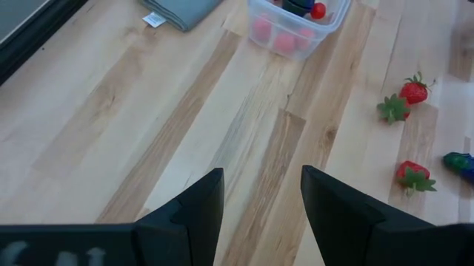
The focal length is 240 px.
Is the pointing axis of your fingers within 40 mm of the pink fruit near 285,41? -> No
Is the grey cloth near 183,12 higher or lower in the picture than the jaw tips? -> Higher
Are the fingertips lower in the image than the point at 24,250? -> No
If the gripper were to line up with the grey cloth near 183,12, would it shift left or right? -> Left
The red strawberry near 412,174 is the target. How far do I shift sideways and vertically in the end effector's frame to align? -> 197 mm right and 86 mm down
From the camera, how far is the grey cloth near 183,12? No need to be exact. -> 338 mm
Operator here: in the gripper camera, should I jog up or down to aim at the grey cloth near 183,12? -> Up
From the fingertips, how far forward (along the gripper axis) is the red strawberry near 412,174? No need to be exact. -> 157 mm
